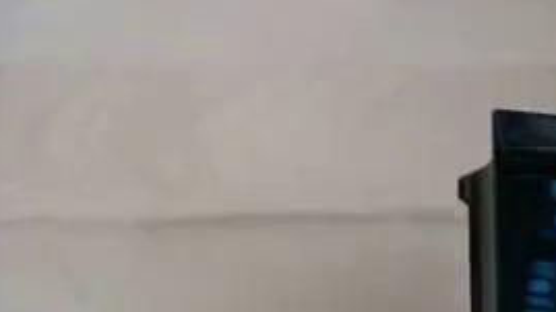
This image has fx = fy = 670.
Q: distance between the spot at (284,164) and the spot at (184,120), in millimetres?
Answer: 32 mm
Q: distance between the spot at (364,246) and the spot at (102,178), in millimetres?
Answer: 78 mm
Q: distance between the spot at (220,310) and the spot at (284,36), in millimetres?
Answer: 86 mm
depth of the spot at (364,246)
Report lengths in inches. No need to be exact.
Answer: 8 in
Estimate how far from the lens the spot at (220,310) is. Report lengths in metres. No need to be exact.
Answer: 0.20 m
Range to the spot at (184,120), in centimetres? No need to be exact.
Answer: 21 cm
